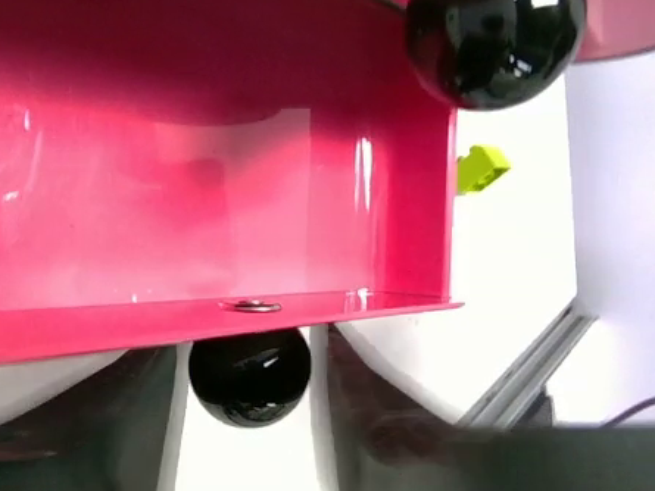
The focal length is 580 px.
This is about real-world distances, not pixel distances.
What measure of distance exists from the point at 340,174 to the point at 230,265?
2.09 inches

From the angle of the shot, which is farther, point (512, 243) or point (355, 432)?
point (512, 243)

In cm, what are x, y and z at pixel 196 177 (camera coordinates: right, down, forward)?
(-3.3, -1.7, 14.4)

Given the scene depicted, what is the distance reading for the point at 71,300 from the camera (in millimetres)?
120

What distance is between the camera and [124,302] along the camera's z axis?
131 mm

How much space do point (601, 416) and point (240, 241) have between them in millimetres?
747

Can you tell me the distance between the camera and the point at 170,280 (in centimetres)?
14.0

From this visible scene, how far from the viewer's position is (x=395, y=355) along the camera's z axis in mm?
376

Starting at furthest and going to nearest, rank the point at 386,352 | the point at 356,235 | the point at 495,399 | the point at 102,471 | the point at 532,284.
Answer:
the point at 532,284
the point at 495,399
the point at 386,352
the point at 356,235
the point at 102,471

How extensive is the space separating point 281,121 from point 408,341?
0.254m

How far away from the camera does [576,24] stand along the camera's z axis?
4.02 inches

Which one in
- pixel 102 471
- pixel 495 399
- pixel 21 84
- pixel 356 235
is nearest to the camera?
pixel 102 471

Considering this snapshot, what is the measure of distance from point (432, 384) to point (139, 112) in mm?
336

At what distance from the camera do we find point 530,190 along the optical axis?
1.846 feet

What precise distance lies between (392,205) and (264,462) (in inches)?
5.96

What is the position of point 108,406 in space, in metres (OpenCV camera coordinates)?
(-0.033, 0.025, 0.084)

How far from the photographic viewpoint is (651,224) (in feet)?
2.207

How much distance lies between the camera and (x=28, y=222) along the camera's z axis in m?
0.111

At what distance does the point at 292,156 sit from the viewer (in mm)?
170

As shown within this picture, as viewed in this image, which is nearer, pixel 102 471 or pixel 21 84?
pixel 102 471

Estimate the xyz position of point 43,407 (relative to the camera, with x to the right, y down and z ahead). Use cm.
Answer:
(-4.3, 2.5, 8.2)

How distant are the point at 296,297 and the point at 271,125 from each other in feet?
0.163
